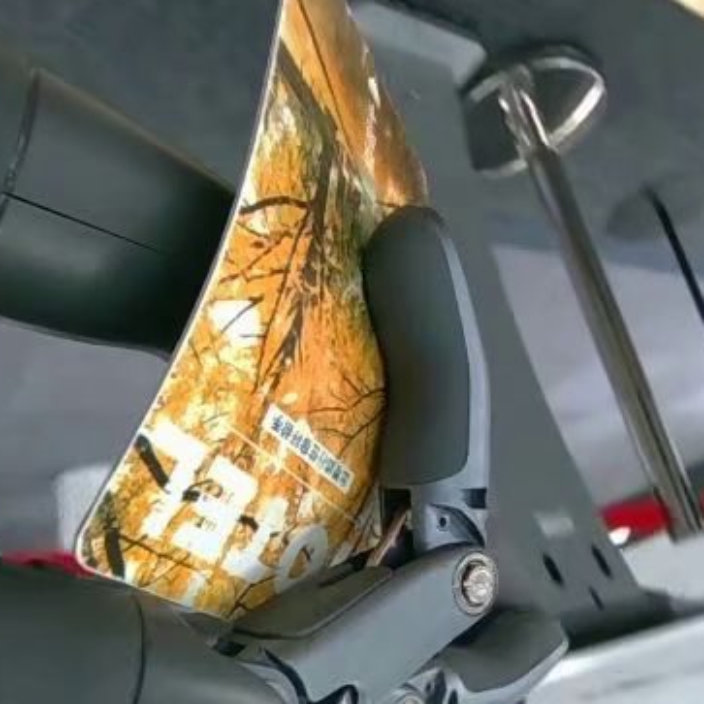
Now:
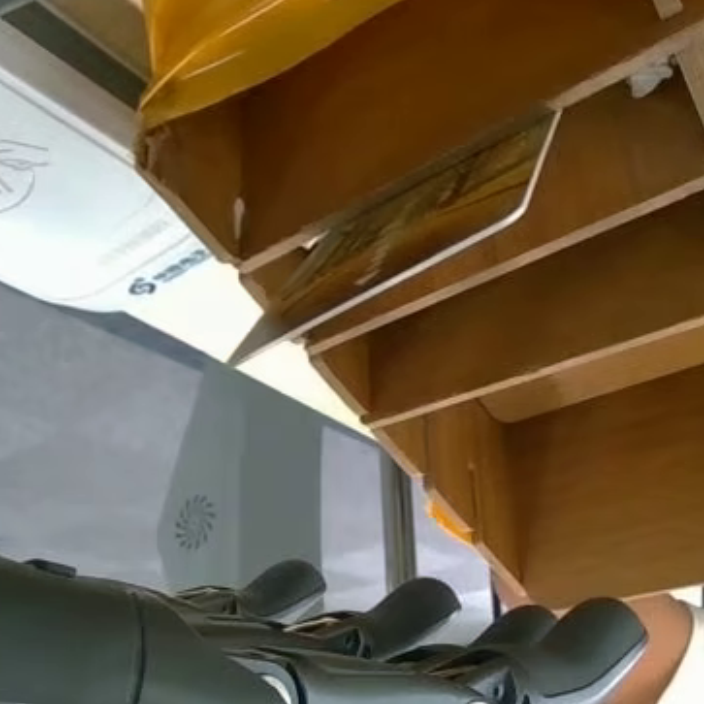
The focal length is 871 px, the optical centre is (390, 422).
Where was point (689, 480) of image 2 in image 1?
out of view
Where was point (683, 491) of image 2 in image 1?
out of view
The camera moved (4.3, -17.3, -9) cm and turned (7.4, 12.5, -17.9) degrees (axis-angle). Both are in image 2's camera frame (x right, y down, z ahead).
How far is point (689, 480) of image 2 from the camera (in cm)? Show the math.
In image 1: out of view, so can't triangulate
Depth by eye: about 25.4 cm
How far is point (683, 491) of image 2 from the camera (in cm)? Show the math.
In image 1: out of view, so can't triangulate
Depth by eye: about 25.4 cm
